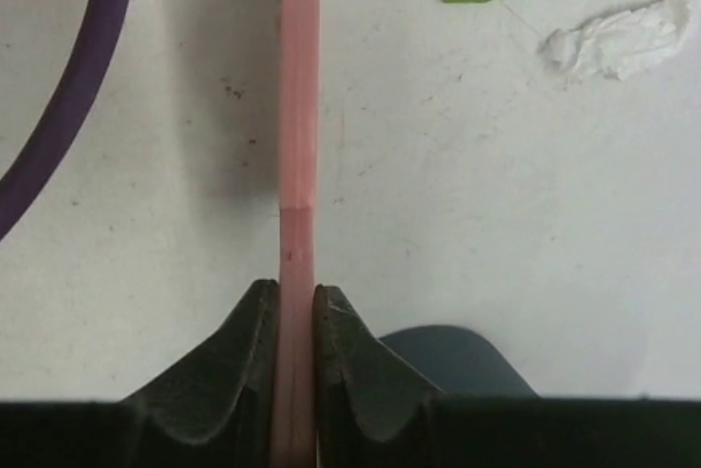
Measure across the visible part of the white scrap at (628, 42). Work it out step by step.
Physical span ~ 3.1 cm
Endpoints: (616, 14), (641, 71)
Span in pixels = sqrt((641 - 616)**2 + (71 - 14)**2) = 62 px
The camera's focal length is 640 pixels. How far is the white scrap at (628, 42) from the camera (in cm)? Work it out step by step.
Distance from the camera = focal length * physical span / span in pixels = 640 * 3.1 / 62 = 32.0 cm
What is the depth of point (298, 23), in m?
0.150
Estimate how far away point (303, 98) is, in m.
0.147
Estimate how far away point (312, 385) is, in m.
0.114
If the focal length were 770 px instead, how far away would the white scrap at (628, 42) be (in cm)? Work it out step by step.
Distance from the camera = focal length * physical span / span in pixels = 770 * 3.1 / 62 = 38.5 cm
